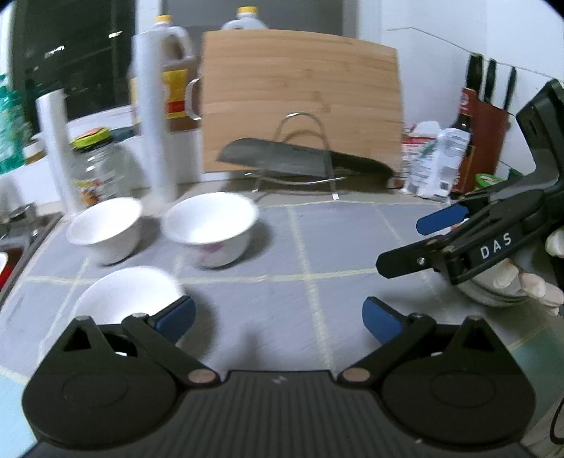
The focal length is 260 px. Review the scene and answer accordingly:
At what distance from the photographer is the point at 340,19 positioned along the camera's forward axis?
0.476m

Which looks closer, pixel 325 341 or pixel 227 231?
pixel 325 341

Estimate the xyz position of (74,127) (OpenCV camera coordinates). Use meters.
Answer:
(-0.509, -0.266, 0.465)

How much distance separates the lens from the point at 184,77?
388 mm

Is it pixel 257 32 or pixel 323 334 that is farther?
pixel 257 32

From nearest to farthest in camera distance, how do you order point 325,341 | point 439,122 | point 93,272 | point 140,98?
point 325,341 < point 93,272 < point 140,98 < point 439,122

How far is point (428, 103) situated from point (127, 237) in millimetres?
626

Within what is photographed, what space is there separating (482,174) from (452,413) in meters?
0.575

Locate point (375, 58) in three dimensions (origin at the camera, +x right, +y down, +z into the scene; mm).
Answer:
(176, -317, 372)

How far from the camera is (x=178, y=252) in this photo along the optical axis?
0.322m

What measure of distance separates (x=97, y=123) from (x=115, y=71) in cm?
13.3

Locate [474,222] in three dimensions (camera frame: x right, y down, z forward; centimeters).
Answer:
(12.4, -0.7, 13.1)

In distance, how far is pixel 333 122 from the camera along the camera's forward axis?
40.0 cm

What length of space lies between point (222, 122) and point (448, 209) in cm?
33.5

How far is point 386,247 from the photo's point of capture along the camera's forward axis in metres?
0.341

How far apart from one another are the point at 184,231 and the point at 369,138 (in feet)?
1.103

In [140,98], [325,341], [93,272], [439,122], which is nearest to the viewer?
[325,341]

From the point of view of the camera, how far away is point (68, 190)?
0.362 meters

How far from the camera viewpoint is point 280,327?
0.237 metres

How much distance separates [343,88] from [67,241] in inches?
20.79

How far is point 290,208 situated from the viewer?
1.370 ft

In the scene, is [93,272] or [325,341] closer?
[325,341]

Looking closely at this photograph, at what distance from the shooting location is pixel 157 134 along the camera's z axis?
0.361 meters
